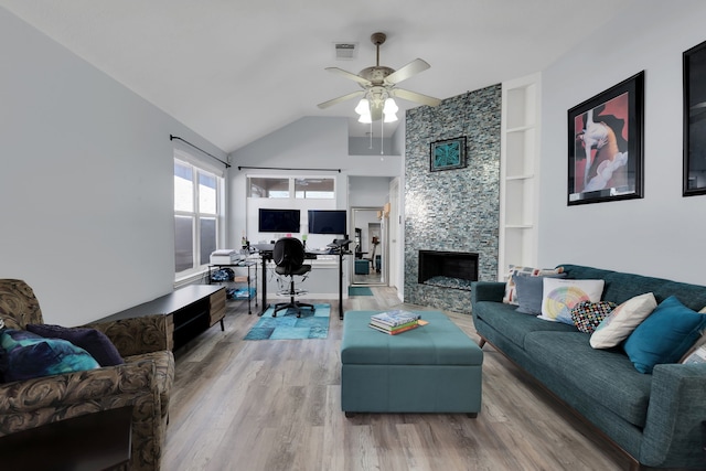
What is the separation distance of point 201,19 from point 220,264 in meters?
2.85

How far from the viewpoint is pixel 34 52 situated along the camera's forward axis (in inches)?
71.2

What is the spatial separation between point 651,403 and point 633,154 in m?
1.87

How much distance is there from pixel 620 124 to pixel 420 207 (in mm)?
2505

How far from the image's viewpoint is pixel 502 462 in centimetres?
156

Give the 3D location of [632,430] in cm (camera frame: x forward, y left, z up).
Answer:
(138, -126, -88)

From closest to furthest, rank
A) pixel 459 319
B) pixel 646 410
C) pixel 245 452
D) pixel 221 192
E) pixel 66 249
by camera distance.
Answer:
1. pixel 646 410
2. pixel 245 452
3. pixel 66 249
4. pixel 459 319
5. pixel 221 192

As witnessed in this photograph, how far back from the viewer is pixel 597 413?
1.58 m

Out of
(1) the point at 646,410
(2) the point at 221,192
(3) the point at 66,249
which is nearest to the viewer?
(1) the point at 646,410

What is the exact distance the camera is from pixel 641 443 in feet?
4.36

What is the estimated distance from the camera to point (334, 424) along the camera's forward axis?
1862 mm

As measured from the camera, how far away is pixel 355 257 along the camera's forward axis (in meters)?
7.14

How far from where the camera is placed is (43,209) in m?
1.88

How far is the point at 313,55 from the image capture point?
3146mm

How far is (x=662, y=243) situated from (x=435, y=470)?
6.94ft

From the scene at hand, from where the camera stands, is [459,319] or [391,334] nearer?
[391,334]

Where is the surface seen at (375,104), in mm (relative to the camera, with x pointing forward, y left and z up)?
(2715, -200, 1163)

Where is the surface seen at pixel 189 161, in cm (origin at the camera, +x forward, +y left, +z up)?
(395, 211, 95)

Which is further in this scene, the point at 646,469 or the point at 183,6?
the point at 183,6

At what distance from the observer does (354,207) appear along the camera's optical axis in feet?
20.9

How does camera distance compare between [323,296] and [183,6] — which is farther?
[323,296]

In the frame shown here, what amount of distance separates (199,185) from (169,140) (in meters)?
1.07

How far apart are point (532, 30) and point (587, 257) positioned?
2.11 metres
